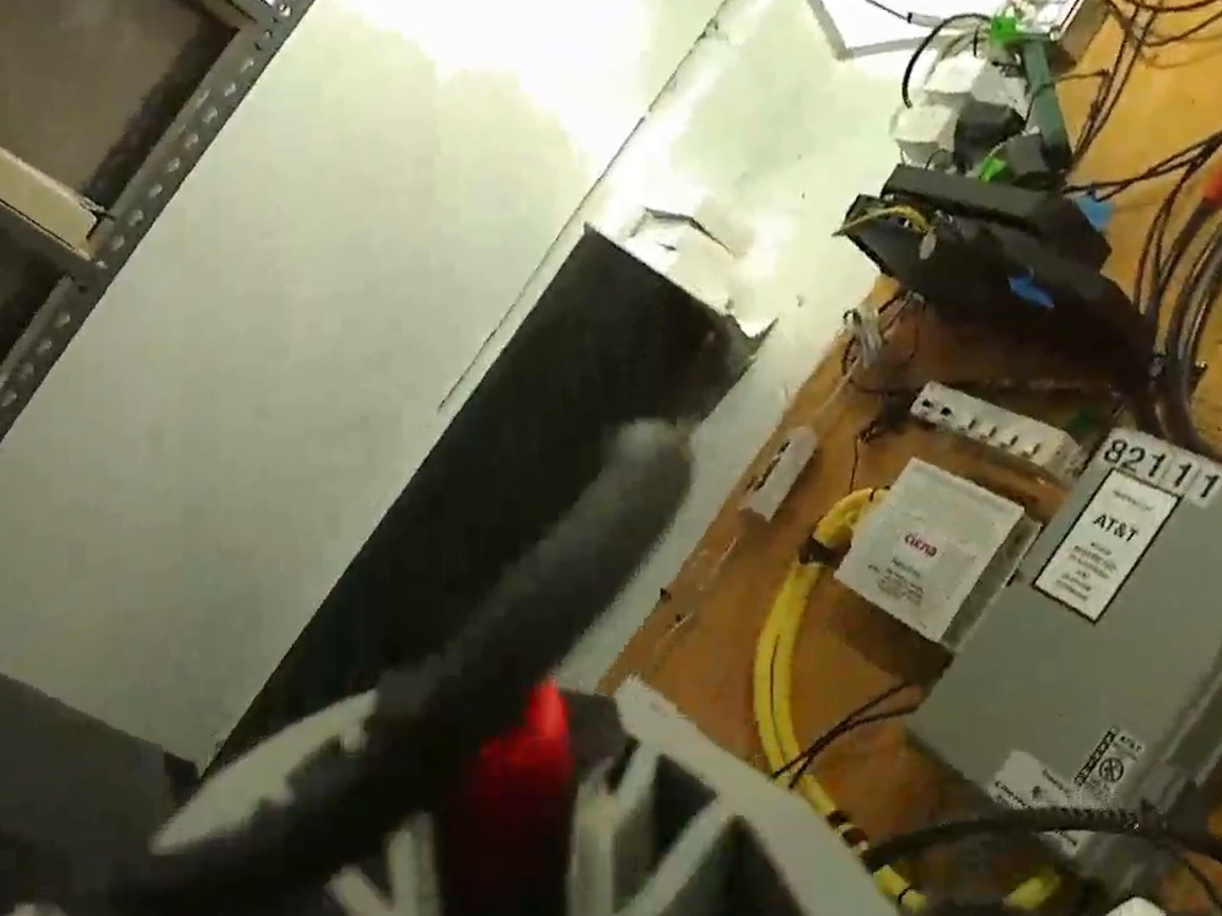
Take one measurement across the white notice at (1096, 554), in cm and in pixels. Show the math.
Real span ~ 13.6 cm
Opposite edges: (1062, 604), (1146, 482)
Span in the image = sqrt((1146 - 1062)**2 + (604 - 482)**2) = 148 px
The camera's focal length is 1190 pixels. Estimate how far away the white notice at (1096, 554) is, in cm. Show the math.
Depth = focal length * real span / span in the image = 1190 * 13.6 / 148 = 109.4 cm
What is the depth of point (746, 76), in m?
2.003
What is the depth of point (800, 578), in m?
1.468
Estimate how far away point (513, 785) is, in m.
0.101
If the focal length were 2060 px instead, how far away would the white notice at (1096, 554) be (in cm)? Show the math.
Depth = focal length * real span / span in the image = 2060 * 13.6 / 148 = 189.3 cm
